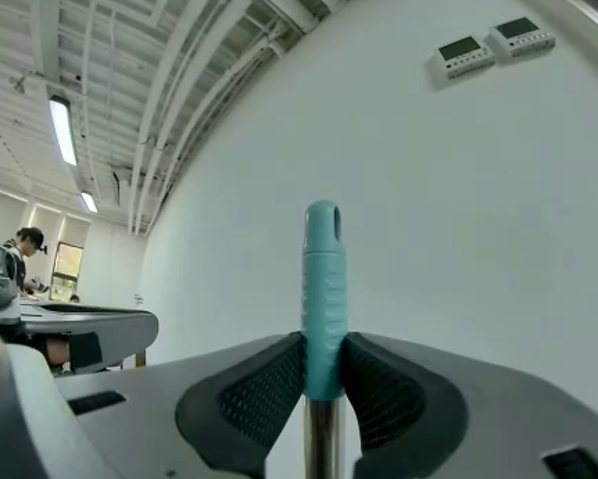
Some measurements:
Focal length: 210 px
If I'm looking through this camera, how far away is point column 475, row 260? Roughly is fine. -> About 7 inches
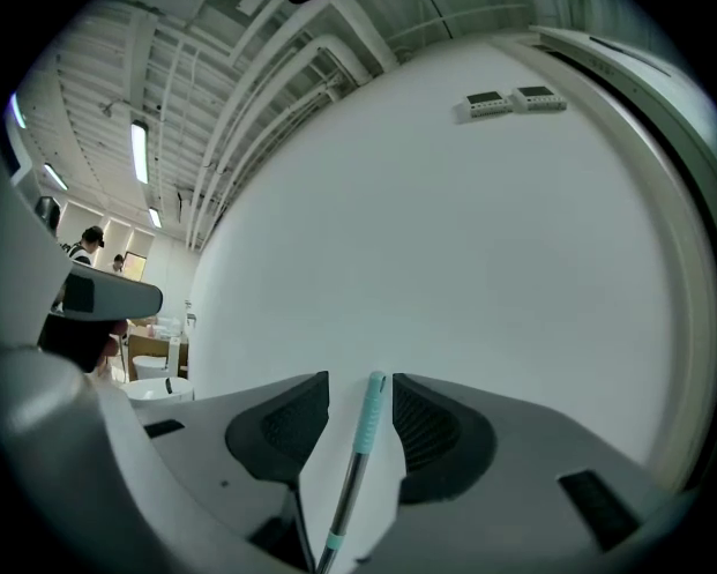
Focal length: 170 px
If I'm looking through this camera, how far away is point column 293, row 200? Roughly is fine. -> About 21 inches
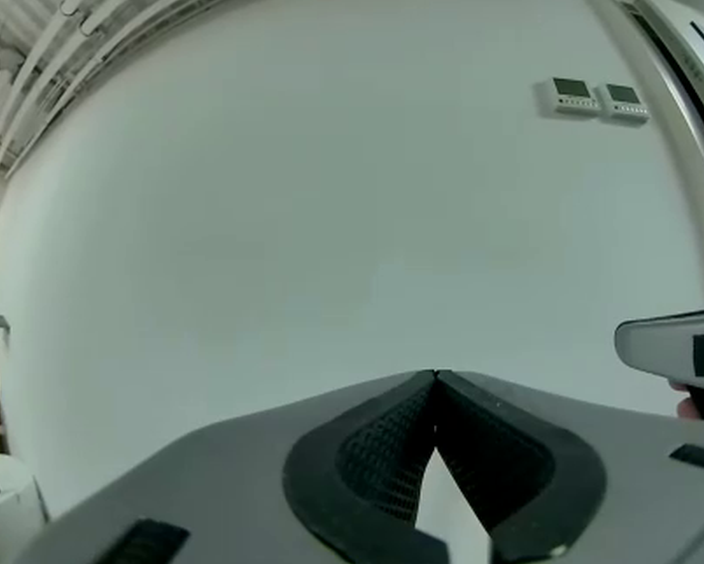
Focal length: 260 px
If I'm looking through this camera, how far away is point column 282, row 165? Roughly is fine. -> About 18 inches
